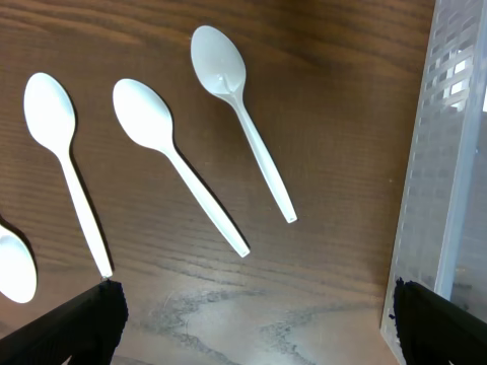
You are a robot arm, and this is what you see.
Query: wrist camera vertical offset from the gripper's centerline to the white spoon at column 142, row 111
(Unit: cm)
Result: That's 1 centimetre up, gripper frame.
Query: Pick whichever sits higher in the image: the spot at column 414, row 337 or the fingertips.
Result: The fingertips are higher in the image.
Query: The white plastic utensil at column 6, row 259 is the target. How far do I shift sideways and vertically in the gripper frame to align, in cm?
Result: You'd move 20 centimetres to the left and 9 centimetres down.
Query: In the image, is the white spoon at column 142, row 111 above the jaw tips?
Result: Yes.
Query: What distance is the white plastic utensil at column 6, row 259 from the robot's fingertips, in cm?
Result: Estimated at 25 centimetres.
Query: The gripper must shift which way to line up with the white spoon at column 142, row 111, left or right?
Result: Left.
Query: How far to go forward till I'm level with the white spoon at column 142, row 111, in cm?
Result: Roughly 18 centimetres.
